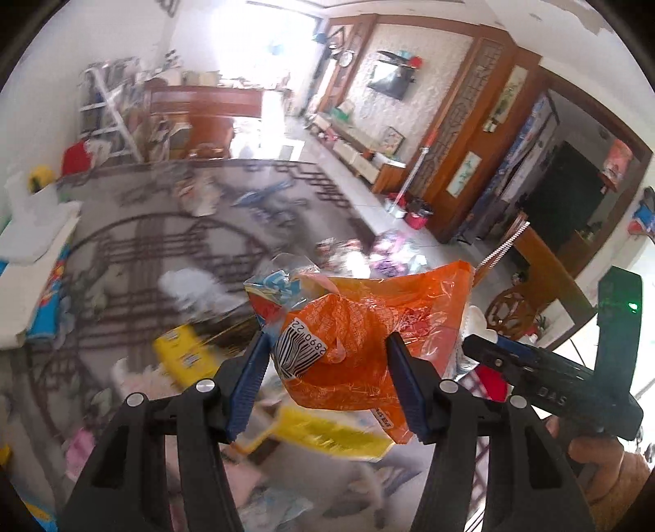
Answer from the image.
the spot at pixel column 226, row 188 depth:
486 mm.
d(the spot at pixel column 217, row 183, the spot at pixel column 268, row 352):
500 mm.
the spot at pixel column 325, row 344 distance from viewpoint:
105 mm.
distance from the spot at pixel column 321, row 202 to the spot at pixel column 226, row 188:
219 mm.
